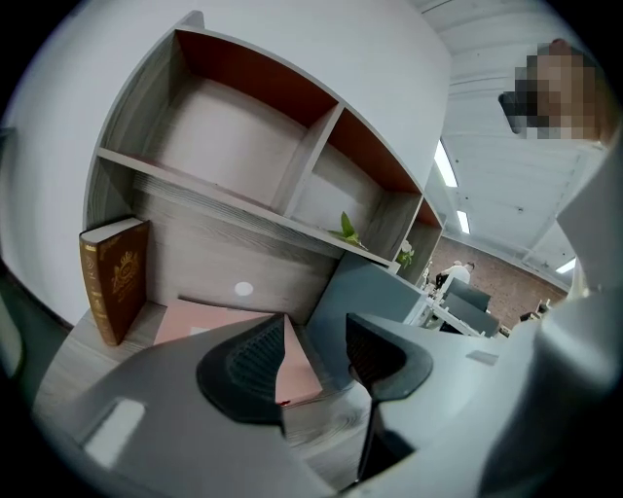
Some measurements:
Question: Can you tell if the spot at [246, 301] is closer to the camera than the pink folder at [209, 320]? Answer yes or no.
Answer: no

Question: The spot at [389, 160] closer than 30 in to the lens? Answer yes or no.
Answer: yes

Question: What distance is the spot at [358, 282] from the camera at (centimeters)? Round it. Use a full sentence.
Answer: The spot at [358, 282] has a depth from the camera of 36 cm.

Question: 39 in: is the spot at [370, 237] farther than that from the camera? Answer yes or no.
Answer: no

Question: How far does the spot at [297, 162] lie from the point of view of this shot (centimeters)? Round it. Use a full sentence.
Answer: The camera is separated from the spot at [297, 162] by 24 cm.

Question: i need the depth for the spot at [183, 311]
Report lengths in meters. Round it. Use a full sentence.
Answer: The range from the camera to the spot at [183, 311] is 0.25 m.

